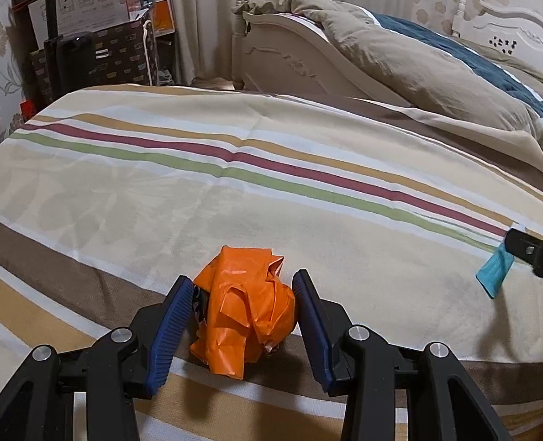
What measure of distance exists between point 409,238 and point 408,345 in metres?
0.075

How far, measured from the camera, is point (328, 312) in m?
0.091

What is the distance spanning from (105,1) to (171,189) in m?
0.818

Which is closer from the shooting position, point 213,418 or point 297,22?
point 213,418

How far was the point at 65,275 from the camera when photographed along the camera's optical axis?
12.6cm

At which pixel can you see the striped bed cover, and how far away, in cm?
(192, 188), 18.3 cm

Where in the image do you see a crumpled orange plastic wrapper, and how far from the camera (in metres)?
[242,316], 0.091 metres

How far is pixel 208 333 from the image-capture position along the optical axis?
0.291 ft

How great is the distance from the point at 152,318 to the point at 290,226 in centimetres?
10.6

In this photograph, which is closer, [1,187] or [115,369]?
[115,369]

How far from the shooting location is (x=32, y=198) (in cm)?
15.8

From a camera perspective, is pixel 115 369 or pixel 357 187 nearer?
pixel 115 369

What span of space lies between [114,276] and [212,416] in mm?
89

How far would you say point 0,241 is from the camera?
12.8cm

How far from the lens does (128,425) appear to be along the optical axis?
0.141ft

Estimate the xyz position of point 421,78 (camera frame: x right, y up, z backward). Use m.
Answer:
(0.273, 0.245, -0.398)

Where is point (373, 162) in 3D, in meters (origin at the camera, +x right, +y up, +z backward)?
(0.088, 0.049, -0.226)

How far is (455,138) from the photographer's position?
0.916ft

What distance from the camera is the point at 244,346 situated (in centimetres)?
9.0
